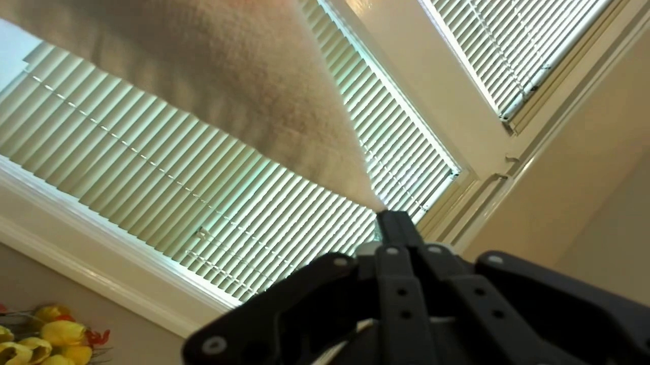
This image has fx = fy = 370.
[request] depth from camera for the surface at 585,219
1. 171.1 centimeters 2. 108.1 centimeters 3. 270.7 centimeters
[reply] 2
[request] Determine whether the surface at 594,231 is positioned farther from the camera than the surface at 195,287.
1. No 2. Yes
[reply] 2
[request] What's the depth to the surface at 165,303?
1. 215.5 centimeters 2. 70.9 centimeters 3. 123.6 centimeters 4. 40.6 centimeters
[reply] 2
[request] Work out how far the surface at 618,113 is from the surface at 585,219.
1. 31.3 centimeters 2. 18.1 centimeters
[reply] 1
